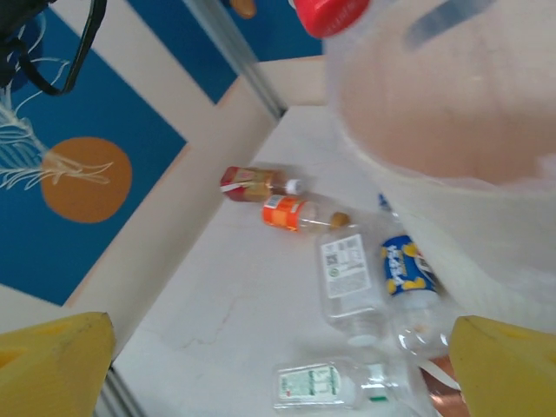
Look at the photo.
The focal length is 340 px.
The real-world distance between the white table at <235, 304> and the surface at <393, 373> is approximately 12 inches.
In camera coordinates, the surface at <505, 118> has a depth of 15 inches.
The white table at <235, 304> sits 23 inches from the camera.
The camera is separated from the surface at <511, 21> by 13 inches.
